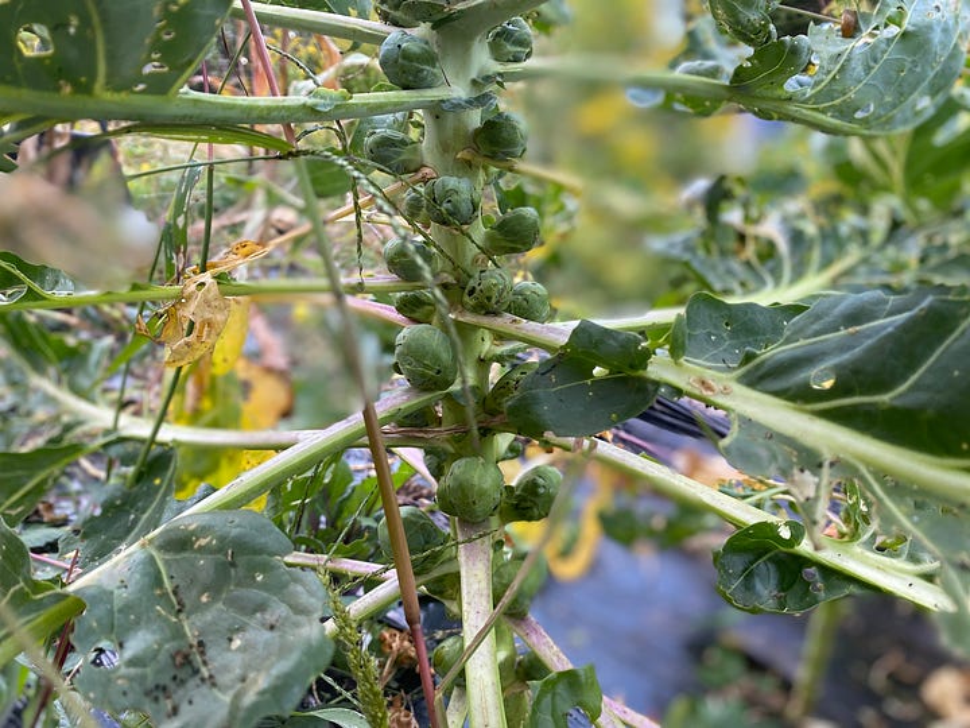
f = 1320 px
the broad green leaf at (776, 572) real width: 4.8 centimeters
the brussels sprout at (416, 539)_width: 3.0 centimeters
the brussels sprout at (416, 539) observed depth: 70.4 centimeters
